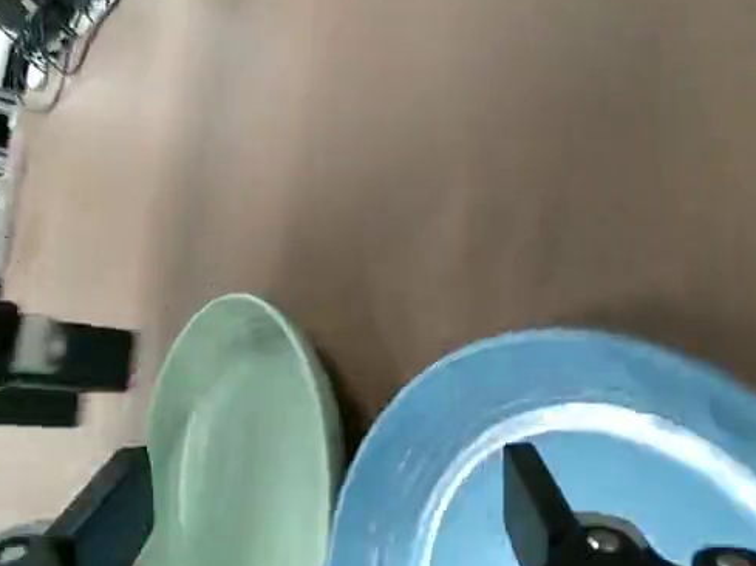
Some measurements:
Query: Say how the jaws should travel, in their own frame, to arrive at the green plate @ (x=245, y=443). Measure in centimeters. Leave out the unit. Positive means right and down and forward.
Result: [-6.1, 8.2, 17.7]
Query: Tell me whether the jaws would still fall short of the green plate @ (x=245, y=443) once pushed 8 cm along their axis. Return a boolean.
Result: True
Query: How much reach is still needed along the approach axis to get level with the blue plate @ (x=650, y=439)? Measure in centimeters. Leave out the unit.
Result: 1.7
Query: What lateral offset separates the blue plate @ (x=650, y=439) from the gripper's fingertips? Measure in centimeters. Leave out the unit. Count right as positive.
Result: 9.1
